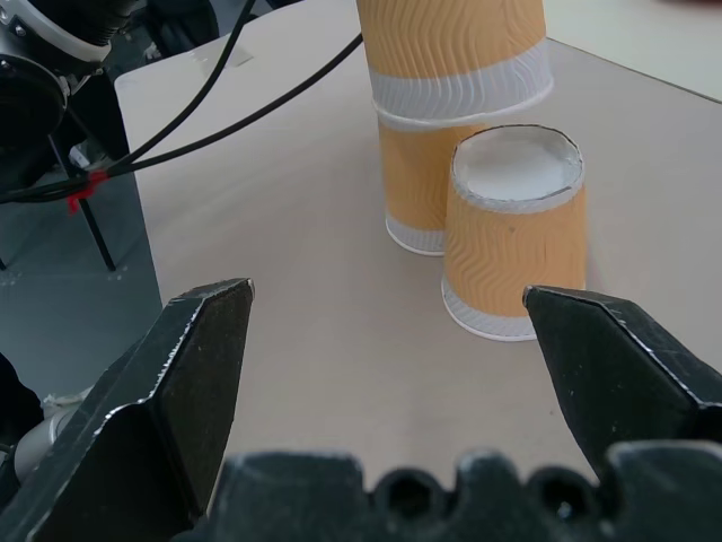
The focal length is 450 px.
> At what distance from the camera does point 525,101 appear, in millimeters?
Roughly 187 mm.
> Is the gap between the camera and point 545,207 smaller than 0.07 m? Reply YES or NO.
NO.
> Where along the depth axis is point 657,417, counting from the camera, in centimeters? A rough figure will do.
Roughly 6 cm.
